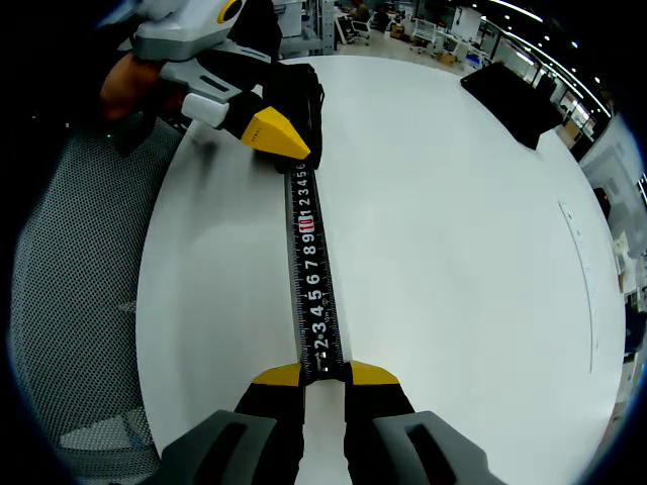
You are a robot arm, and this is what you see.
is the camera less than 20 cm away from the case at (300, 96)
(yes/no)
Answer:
Yes
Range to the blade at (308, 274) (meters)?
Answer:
0.124 m, roughly.
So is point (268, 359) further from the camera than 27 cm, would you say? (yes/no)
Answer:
No
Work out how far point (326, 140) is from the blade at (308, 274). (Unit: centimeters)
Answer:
Around 14.9 cm.
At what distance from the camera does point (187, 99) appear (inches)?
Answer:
That's 3.7 in.
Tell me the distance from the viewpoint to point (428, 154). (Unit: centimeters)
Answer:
Close to 19.3 cm.
